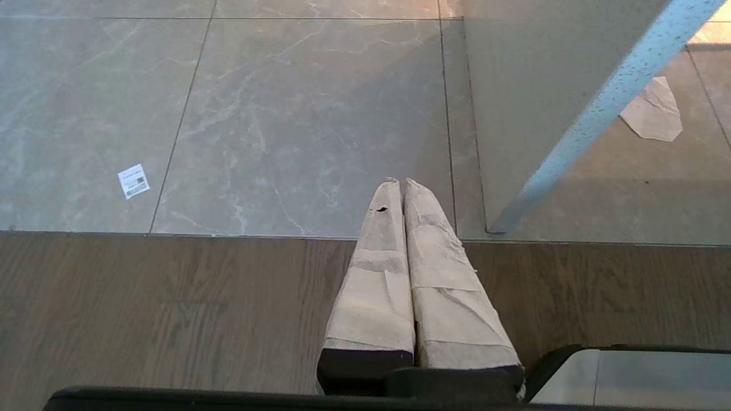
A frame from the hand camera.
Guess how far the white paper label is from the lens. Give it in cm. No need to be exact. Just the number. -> 79
